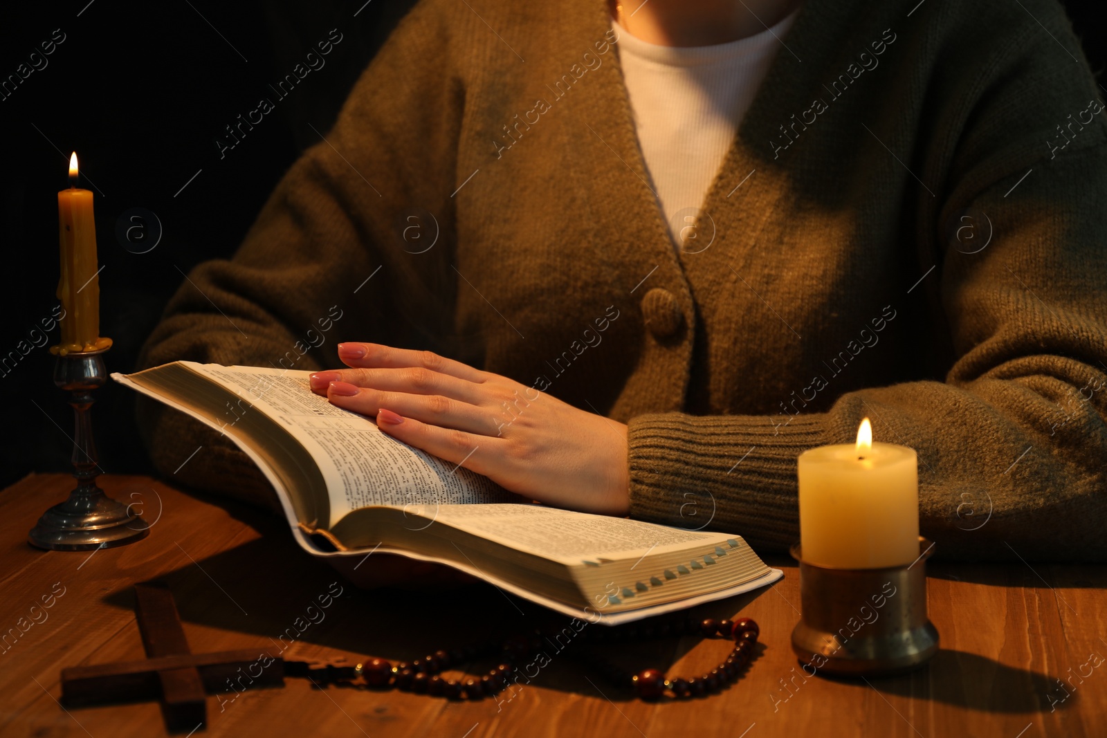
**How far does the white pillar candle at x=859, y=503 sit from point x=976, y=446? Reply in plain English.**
It comes to 172 millimetres.

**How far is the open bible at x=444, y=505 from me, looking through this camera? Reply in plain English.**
It's 686 millimetres away.

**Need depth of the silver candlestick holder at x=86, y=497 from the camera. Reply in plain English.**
The silver candlestick holder at x=86, y=497 sits about 806 millimetres away.

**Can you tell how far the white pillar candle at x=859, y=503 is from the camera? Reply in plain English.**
Its depth is about 604 millimetres.

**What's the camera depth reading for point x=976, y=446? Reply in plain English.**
About 751 millimetres from the camera.

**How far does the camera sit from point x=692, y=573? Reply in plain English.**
I'd estimate 665 millimetres.

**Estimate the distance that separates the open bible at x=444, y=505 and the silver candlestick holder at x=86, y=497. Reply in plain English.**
Best guess: 233 millimetres.

